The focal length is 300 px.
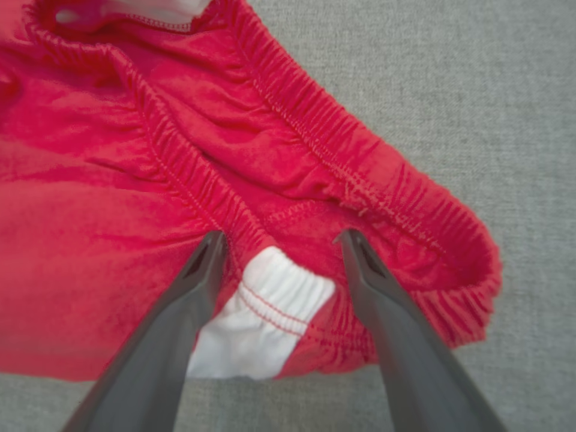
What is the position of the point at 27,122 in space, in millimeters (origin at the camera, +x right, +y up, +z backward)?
(-124, 45, -132)

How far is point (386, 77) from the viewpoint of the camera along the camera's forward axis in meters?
0.12

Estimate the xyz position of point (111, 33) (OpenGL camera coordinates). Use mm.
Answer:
(-84, 88, -135)

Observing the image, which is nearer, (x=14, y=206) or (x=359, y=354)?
(x=359, y=354)

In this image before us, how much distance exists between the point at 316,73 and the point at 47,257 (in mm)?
130

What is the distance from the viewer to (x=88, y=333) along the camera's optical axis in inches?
4.09

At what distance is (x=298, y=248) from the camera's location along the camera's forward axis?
4.13 inches

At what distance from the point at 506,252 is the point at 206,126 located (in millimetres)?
115

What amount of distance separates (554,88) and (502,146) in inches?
1.26

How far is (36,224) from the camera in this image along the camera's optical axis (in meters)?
0.11

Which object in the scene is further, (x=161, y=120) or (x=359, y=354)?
(x=161, y=120)

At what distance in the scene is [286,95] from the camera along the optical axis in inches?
4.57

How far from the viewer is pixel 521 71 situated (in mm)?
111

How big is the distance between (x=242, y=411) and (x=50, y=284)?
0.09 m

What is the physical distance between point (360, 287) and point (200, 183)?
6.9 centimetres

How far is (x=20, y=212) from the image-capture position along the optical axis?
11.4 centimetres

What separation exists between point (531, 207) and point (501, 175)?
0.54 inches

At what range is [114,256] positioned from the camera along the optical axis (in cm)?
10.8

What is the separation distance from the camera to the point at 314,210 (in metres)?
0.11

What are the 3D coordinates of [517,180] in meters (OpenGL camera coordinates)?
(0.076, 0.012, -0.100)
